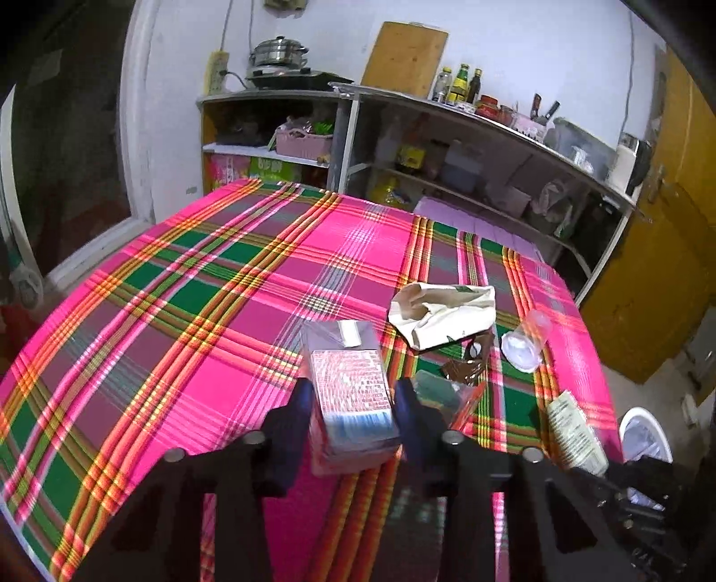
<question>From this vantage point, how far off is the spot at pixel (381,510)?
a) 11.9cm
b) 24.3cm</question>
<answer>a)</answer>
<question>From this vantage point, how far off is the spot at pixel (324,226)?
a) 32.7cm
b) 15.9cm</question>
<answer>a)</answer>
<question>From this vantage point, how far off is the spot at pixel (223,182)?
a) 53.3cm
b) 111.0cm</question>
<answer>b)</answer>
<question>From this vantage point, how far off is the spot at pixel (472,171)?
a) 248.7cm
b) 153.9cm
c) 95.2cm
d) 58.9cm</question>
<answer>c)</answer>
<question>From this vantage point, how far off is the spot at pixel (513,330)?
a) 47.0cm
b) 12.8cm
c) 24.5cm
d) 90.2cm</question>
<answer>c)</answer>
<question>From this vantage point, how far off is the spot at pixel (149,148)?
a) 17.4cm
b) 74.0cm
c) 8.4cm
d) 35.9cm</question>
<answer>b)</answer>
